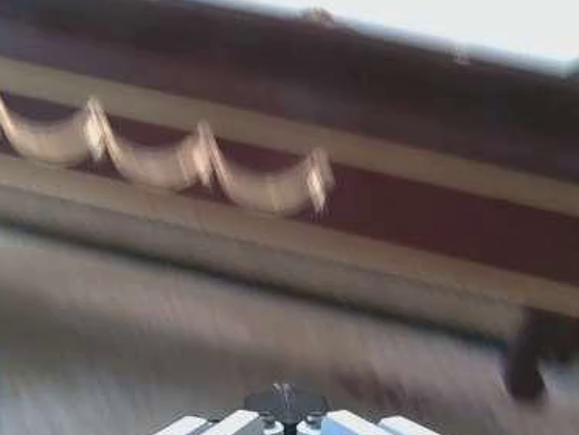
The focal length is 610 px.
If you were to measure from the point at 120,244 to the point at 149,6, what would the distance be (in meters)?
1.307

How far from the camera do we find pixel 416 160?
0.572 metres

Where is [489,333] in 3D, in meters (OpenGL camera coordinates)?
(0.566, -0.330, -1.744)

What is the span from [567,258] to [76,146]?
477 millimetres

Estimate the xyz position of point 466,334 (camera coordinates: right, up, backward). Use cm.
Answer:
(50.1, -33.5, -174.7)

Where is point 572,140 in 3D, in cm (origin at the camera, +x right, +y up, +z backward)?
(25.1, 6.8, -56.4)

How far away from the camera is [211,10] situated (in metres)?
0.550

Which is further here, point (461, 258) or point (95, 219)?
point (95, 219)

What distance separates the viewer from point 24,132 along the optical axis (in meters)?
0.590

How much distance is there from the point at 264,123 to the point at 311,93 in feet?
0.165

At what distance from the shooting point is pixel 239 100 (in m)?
0.575

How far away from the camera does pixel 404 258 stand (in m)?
0.594

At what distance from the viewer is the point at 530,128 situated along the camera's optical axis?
56.4 cm

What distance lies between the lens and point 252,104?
574 mm

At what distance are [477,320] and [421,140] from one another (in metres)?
1.303

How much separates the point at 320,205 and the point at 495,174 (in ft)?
0.528

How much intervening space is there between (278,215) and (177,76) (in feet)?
0.526

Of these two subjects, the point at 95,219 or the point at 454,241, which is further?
the point at 95,219

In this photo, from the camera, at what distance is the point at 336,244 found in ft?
1.949

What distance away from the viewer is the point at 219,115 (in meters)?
0.576

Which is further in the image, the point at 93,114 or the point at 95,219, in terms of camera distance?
the point at 95,219
